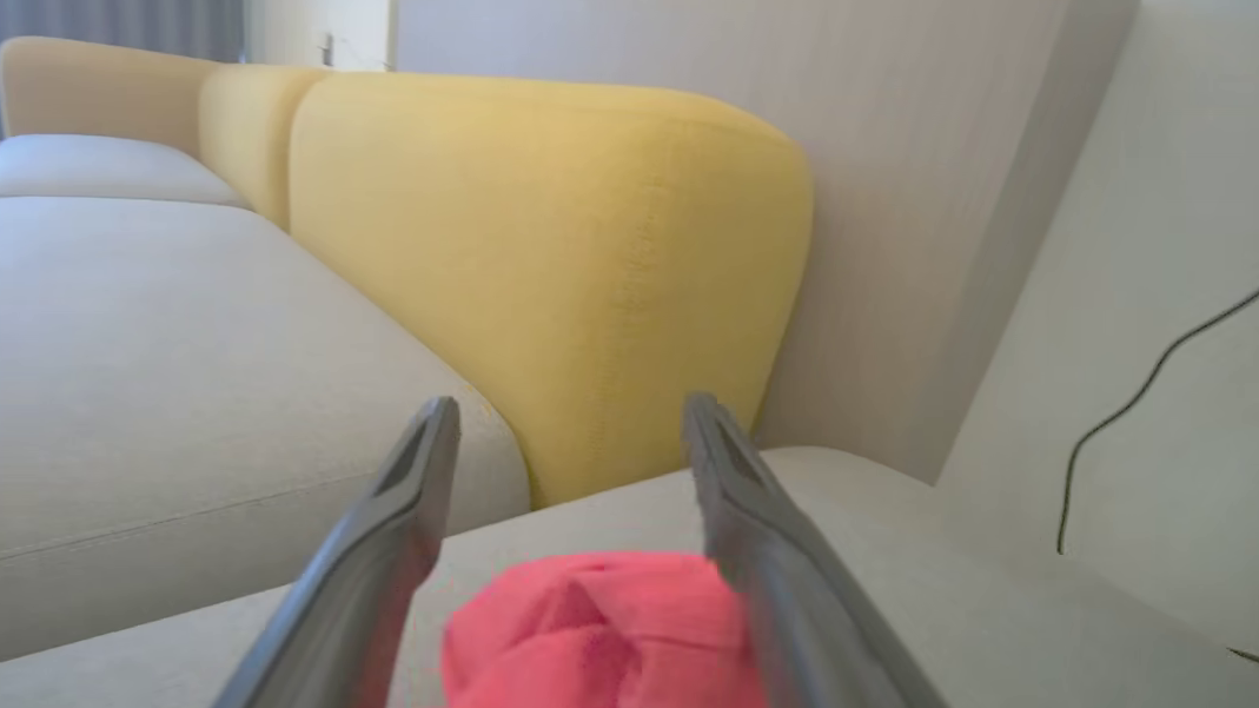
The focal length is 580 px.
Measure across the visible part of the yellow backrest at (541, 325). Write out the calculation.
Actual size ≈ 44.2 cm
Edges: (532, 479), (557, 84)
Size in the image = sqrt((557 - 532)^2 + (479 - 84)^2) = 396 px
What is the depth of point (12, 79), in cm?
192.4
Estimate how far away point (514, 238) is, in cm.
63.2
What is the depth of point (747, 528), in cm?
7.8
